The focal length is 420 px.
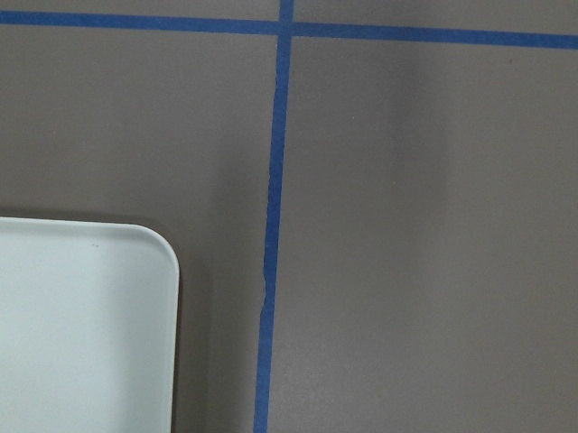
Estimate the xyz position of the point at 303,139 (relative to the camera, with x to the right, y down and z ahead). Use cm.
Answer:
(1.1, -5.5, 30.5)

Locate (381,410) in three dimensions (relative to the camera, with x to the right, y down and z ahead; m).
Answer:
(0.068, 0.144, 0.305)

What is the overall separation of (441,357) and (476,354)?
2.6cm

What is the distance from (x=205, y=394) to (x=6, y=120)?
253 mm

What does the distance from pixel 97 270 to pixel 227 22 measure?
20.6 cm

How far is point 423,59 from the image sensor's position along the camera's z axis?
30.2 cm

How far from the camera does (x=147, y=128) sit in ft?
1.01

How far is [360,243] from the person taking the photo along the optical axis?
304mm

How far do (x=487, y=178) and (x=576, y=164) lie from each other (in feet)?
0.21

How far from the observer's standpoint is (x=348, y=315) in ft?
1.00

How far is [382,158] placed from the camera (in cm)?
30.3

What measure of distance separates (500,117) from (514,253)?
9.9cm

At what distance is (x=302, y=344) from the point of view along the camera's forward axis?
30.6 cm

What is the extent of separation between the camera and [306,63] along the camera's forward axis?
30.4 centimetres

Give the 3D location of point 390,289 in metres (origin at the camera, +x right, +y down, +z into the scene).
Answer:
(0.074, 0.054, 0.304)

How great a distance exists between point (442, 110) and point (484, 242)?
10.0 cm

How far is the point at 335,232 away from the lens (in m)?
0.30

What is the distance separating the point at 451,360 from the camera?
0.994 feet
